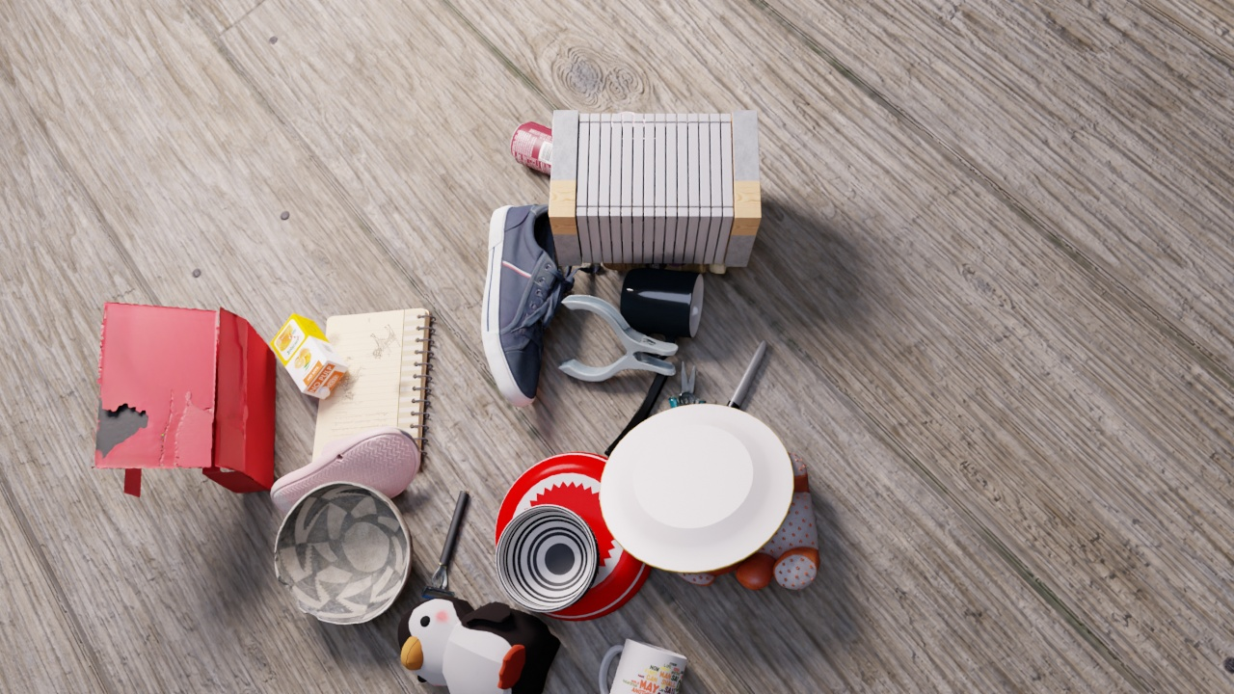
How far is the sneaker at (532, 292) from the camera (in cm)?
118.7
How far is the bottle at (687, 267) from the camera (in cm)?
119.5
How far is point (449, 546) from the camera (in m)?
1.14
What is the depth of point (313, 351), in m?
1.22
